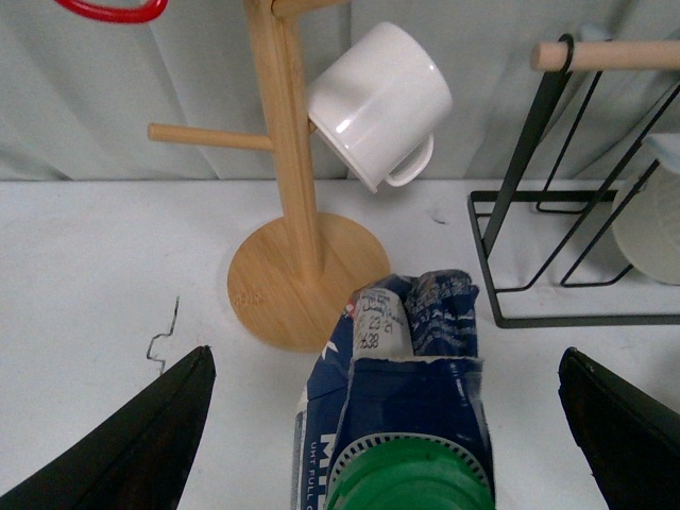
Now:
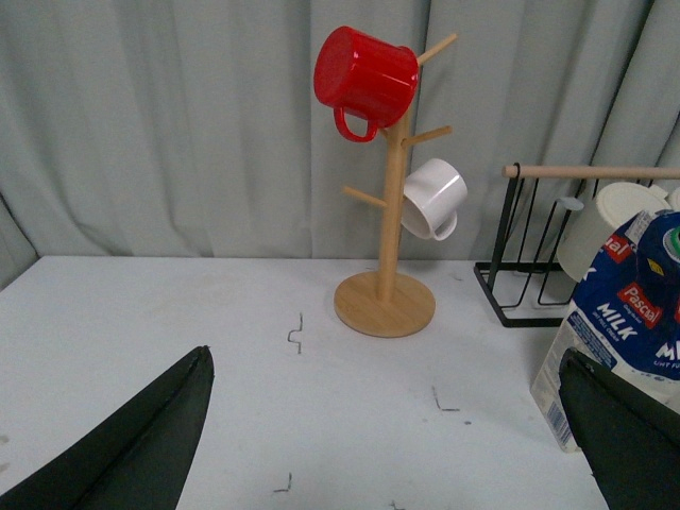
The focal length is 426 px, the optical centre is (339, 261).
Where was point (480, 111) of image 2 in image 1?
out of view
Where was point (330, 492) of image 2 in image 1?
out of view
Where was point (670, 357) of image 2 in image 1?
out of view
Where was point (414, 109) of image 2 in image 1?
out of view
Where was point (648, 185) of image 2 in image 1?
out of view
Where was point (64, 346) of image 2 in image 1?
out of view
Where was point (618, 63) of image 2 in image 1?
out of view
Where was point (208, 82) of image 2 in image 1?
out of view
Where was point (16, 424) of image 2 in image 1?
out of view
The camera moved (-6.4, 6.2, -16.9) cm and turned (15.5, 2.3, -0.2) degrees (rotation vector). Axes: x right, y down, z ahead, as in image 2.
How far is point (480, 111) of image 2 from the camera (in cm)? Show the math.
Same point in image 1: out of view, so can't triangulate
Depth by eye: about 48.5 cm
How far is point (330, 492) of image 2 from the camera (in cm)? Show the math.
Same point in image 1: out of view, so can't triangulate
Depth by eye: about 33.0 cm
